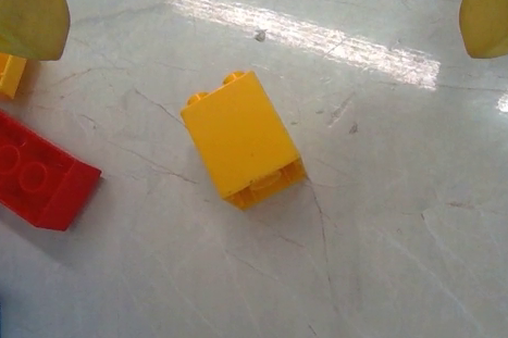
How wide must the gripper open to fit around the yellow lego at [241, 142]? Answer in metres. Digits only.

0.031

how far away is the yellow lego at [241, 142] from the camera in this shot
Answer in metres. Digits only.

0.152

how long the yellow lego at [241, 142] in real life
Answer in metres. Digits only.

0.048

